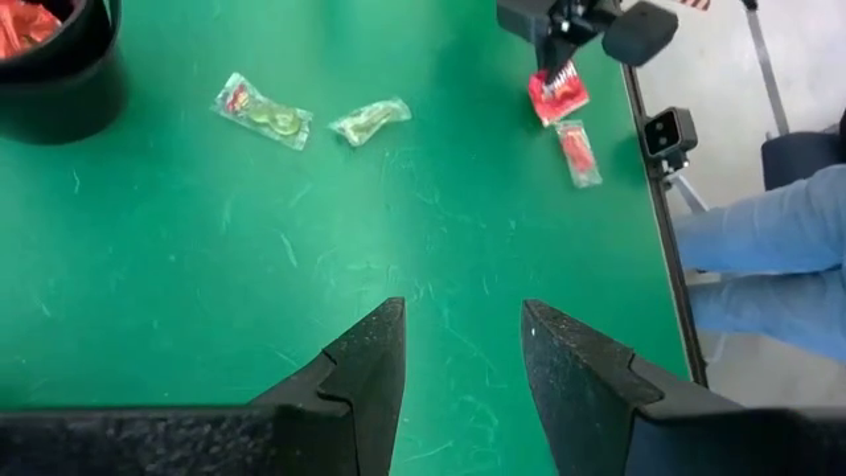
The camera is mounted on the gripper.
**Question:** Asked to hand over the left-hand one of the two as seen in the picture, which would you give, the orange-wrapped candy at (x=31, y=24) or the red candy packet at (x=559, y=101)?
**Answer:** the orange-wrapped candy

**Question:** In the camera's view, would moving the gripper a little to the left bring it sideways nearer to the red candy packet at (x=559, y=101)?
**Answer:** no

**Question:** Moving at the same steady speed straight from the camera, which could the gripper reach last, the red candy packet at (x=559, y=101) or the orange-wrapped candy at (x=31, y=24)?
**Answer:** the red candy packet

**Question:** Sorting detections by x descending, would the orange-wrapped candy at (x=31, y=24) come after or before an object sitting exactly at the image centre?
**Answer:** after

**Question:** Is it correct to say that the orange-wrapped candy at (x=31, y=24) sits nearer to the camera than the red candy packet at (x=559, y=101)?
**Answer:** yes

